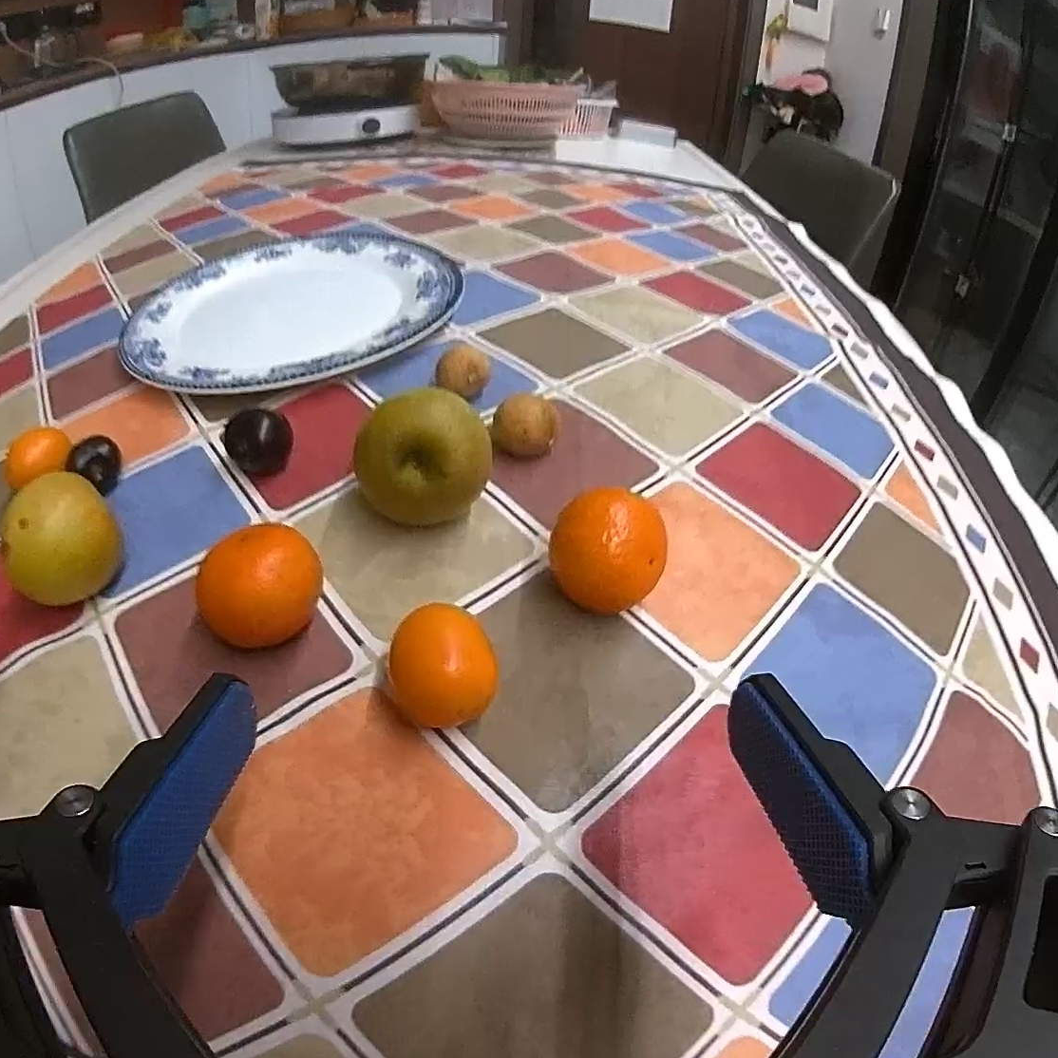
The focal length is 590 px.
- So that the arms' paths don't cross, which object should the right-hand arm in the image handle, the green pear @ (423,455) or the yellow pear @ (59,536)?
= the green pear
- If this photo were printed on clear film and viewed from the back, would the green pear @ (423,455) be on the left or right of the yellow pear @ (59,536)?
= left
